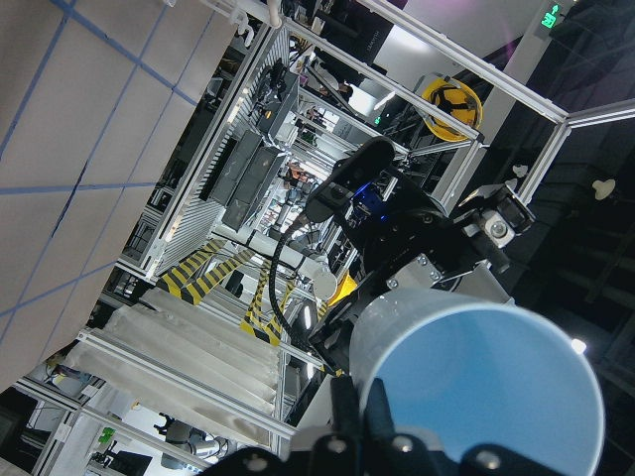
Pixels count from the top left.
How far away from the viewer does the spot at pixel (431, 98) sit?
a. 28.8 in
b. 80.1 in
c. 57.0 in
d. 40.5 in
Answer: b. 80.1 in
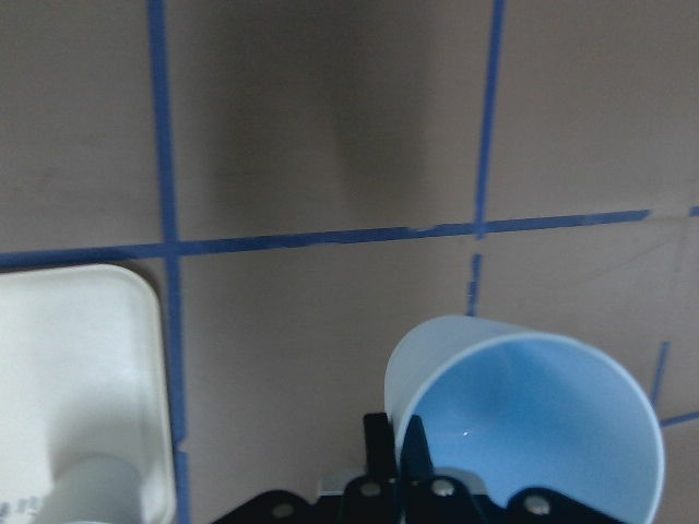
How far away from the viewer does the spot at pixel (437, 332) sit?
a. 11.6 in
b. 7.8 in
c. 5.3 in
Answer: b. 7.8 in
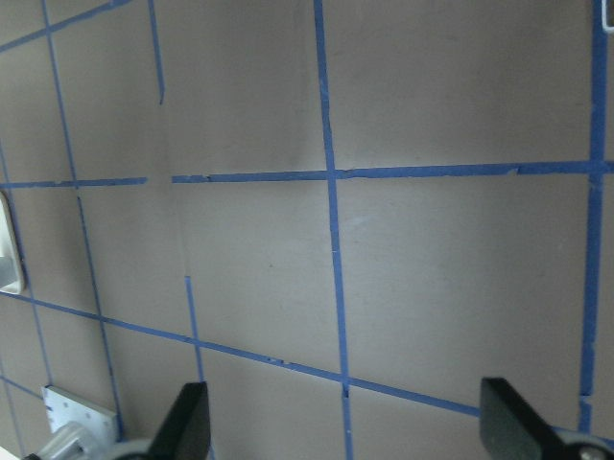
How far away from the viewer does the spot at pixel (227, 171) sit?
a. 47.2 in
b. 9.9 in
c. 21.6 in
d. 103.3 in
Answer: c. 21.6 in
